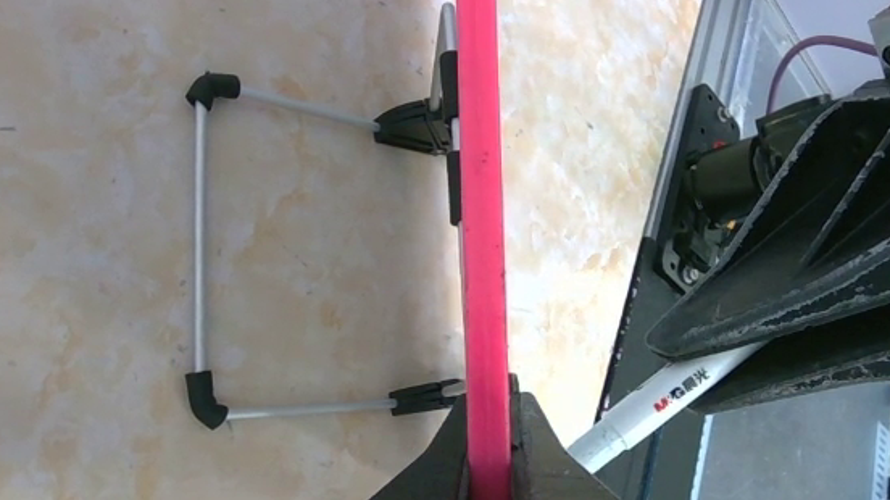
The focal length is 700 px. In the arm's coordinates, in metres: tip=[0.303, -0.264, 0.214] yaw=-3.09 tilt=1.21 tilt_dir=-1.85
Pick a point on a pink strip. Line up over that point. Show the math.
Pink strip: at (478, 45)
Where the gripper would land: (195, 440)
Offset right in the image ≈ -0.036 m, after correcting for the viewing angle (in raw pixels, the point is right of the landing spot)
Offset up in the image ≈ 0.052 m
Image right, in the arm's axes = (cos(yaw), sin(yaw)) = (cos(-3.09), sin(-3.09)) = (-0.999, -0.052)
Image up, in the arm's axes = (-sin(yaw), cos(yaw)) = (0.052, -0.999)
Move = offset right × image right + offset up × image up = -0.036 × (-0.999, -0.052) + 0.052 × (0.052, -0.999) = (0.039, -0.050) m
Goal = tip + move = (0.303, -0.264) + (0.039, -0.050) = (0.342, -0.314) m
Distance to move = √(0.039² + (-0.050)²) = 0.063 m
Lined up before the move (within 0.02 m)? 0.063 ≥ 0.02, so no
